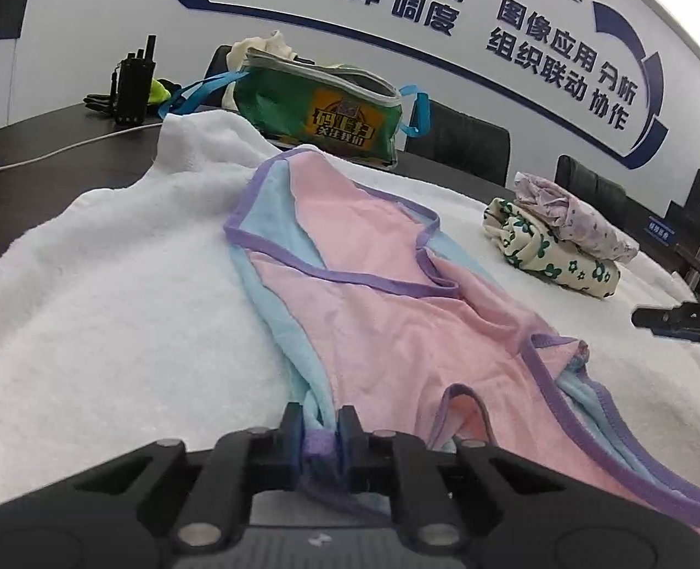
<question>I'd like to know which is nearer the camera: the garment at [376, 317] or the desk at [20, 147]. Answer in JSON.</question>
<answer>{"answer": "garment"}</answer>
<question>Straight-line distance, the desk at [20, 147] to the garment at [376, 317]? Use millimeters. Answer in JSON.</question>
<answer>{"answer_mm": 505}</answer>
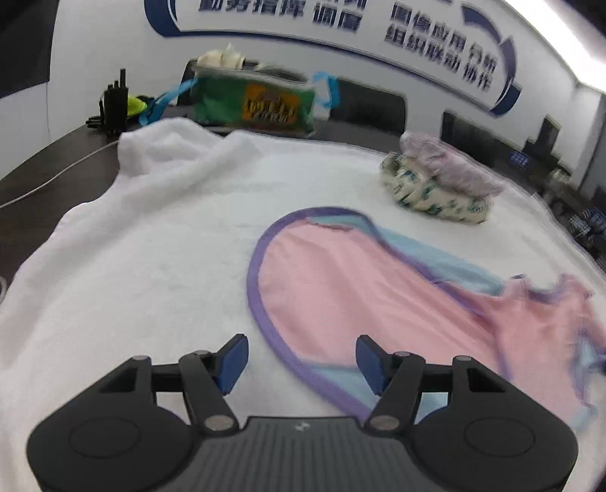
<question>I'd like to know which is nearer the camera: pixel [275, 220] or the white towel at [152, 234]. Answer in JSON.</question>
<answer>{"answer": "white towel at [152, 234]"}</answer>
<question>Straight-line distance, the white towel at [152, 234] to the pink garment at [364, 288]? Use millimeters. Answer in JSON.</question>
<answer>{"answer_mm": 198}</answer>
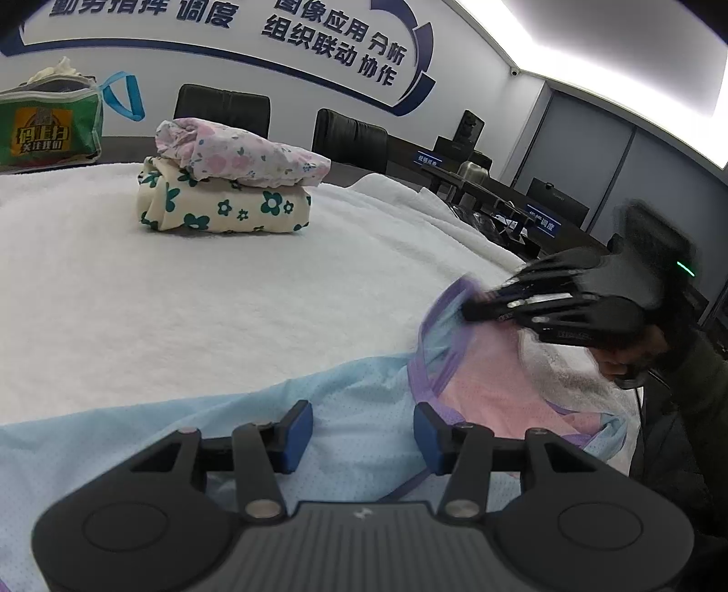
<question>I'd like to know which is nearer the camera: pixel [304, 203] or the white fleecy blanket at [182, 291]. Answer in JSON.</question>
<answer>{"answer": "white fleecy blanket at [182, 291]"}</answer>
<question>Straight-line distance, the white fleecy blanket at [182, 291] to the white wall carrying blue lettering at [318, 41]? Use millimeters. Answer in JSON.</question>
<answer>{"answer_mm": 2828}</answer>
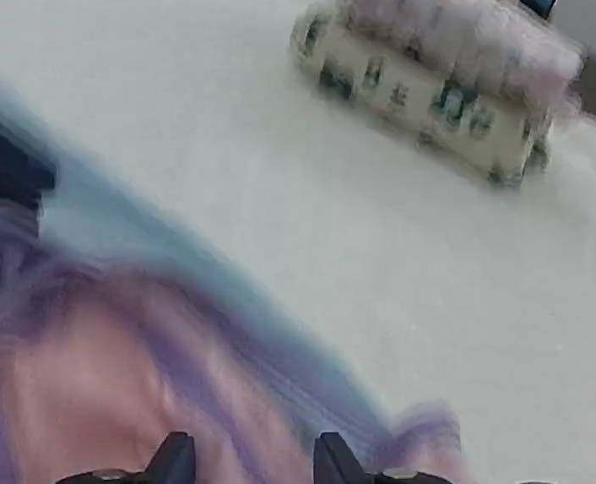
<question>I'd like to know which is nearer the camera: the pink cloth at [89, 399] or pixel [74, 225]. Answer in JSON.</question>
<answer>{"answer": "pink cloth at [89, 399]"}</answer>
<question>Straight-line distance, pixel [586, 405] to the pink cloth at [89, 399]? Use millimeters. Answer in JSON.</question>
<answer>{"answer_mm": 195}</answer>
